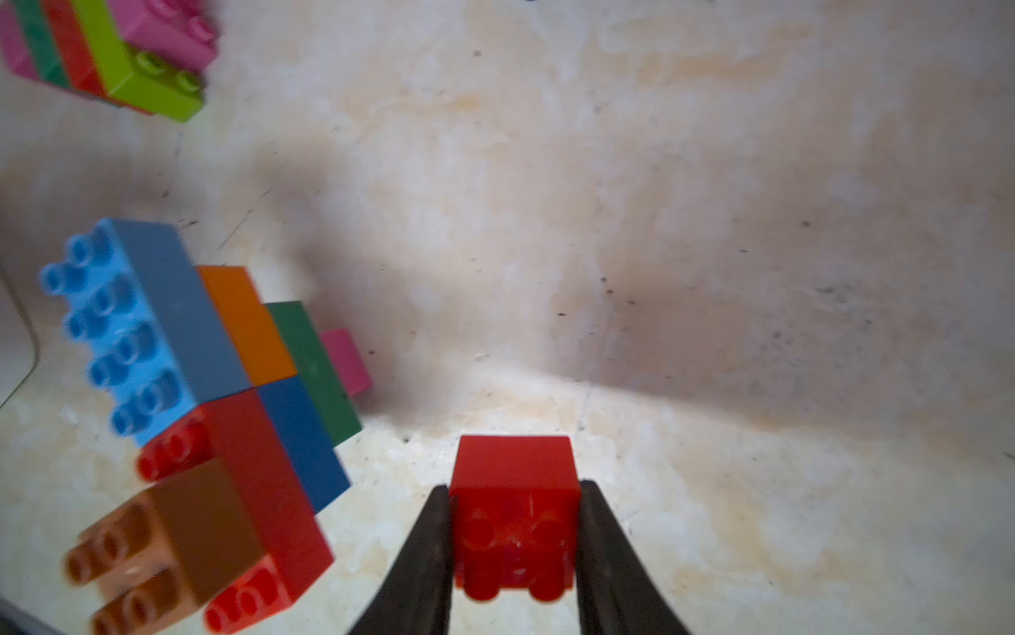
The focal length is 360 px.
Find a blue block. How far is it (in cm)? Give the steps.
Pixel: (167, 364)
Edges: (94, 229), (187, 413)
Apparent size = √((187 - 94)² + (413 - 229)²) = 206 px
True size ≈ 6.4 cm
Distance from the camera = focal length × true size / apparent size = 360 × 6.4 / 206 = 11.2 cm
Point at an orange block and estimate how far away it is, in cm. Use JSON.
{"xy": [245, 316], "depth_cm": 13.7}
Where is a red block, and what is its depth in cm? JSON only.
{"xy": [516, 490], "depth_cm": 8.3}
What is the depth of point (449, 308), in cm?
17.0
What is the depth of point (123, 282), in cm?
11.5
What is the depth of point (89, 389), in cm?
23.0
